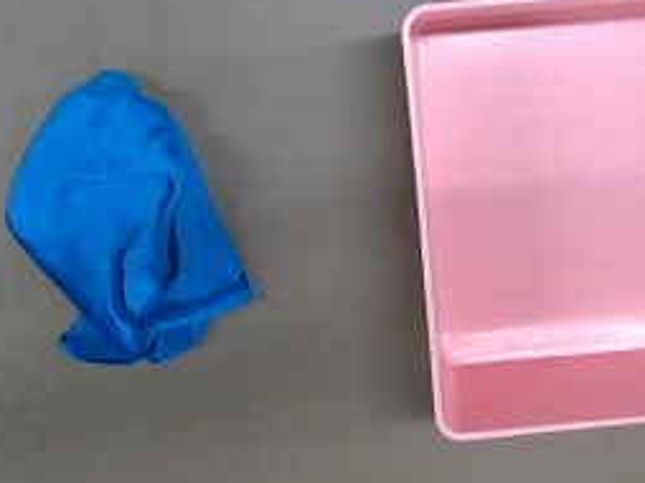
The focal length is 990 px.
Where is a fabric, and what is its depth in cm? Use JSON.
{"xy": [107, 212], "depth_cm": 61.0}
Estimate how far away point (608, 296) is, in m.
0.640
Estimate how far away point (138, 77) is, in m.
0.623
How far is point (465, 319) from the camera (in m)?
0.644
